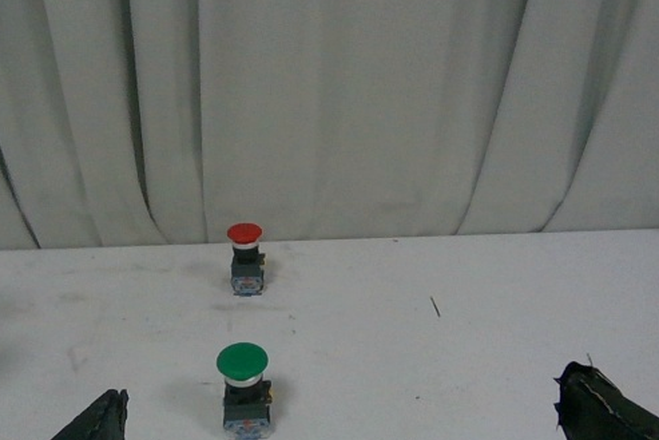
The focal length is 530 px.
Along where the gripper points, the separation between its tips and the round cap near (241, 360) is 23 cm.
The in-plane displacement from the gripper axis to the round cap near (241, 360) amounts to 4 cm to the left and 18 cm down.
